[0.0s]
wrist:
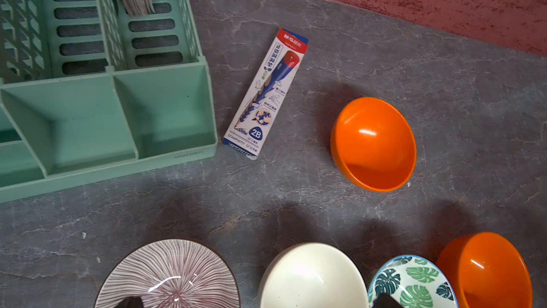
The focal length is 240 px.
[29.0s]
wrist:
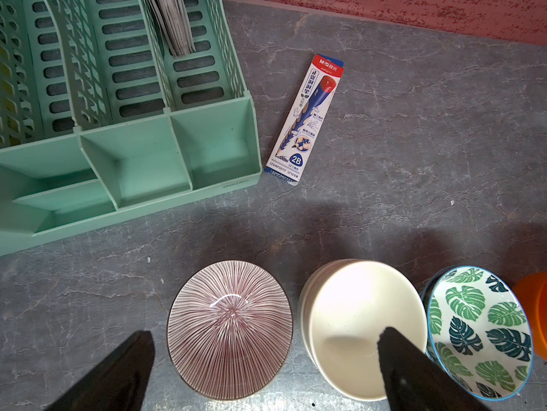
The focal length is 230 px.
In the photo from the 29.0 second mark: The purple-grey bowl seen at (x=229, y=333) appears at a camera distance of twenty-five centimetres.
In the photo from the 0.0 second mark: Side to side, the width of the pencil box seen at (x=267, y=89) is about five centimetres.
